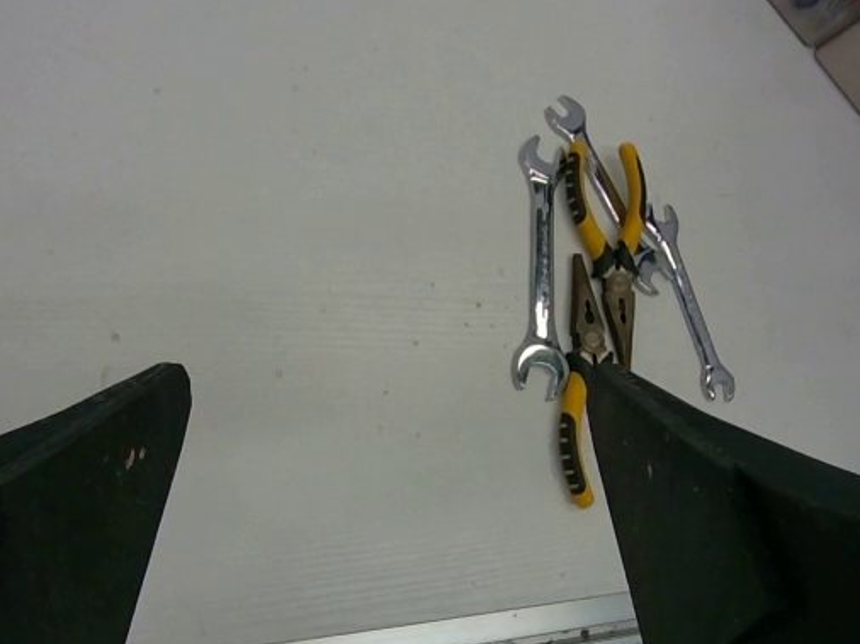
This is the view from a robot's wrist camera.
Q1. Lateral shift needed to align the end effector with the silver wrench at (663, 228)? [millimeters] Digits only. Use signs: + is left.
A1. -189

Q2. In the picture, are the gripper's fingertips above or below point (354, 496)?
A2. above

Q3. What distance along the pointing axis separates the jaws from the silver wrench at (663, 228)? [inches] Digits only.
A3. 10.5

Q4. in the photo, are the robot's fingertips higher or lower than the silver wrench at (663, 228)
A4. lower

